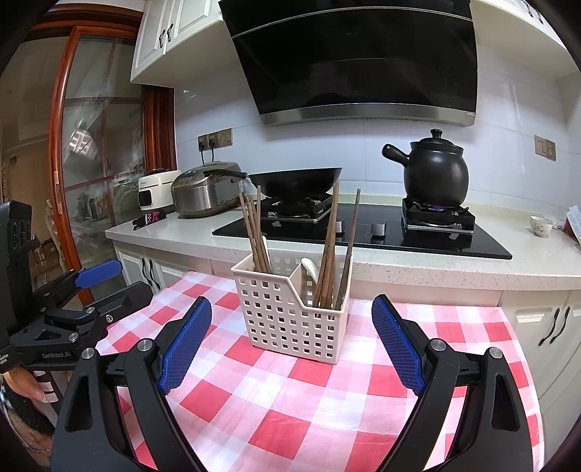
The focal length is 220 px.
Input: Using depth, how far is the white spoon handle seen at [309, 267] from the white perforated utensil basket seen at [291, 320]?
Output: 7.7cm
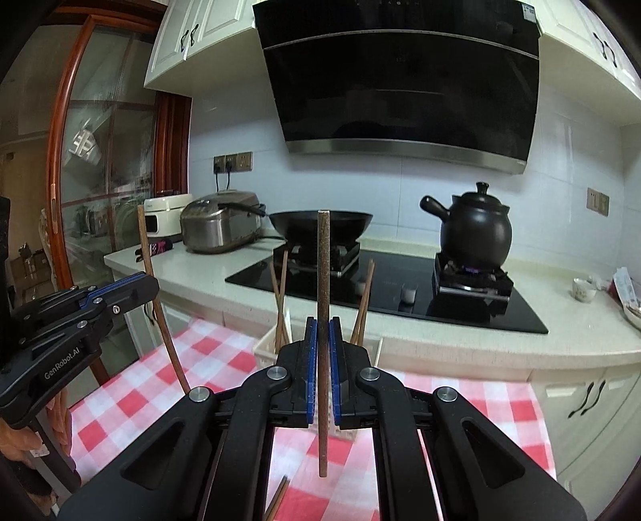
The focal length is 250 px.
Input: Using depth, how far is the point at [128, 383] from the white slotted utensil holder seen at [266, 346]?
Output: 33.2cm
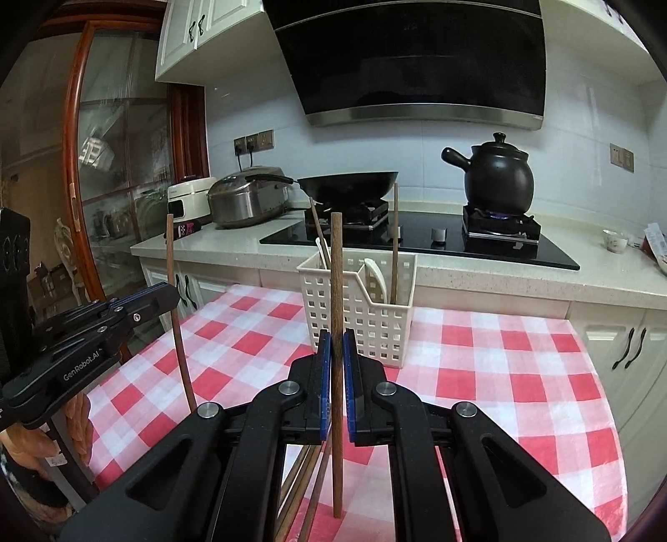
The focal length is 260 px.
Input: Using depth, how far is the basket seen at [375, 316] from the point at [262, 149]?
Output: 110.9cm
